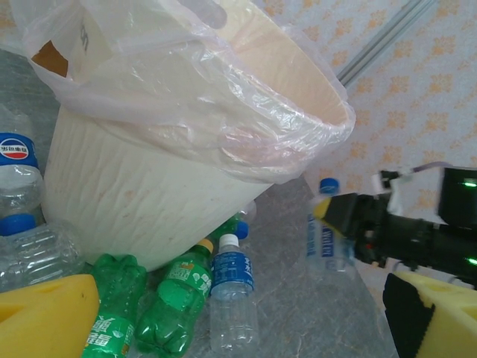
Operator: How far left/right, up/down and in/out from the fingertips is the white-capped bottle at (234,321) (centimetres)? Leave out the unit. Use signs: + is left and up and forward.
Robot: [0.5, -24.6, 18.2]
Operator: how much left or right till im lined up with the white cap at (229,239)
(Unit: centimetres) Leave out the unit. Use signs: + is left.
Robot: 1.5
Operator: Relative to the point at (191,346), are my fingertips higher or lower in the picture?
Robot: higher
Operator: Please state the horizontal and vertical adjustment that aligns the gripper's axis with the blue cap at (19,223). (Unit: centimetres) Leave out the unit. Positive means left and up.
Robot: [22.7, -9.9]
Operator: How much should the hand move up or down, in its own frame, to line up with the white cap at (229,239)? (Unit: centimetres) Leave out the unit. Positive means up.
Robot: -21.0
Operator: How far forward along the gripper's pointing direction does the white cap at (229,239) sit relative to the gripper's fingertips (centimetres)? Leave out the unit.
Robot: 30.1
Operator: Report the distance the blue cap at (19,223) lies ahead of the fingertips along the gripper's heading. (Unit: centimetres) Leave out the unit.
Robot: 17.8
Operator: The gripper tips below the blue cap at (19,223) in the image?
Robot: yes
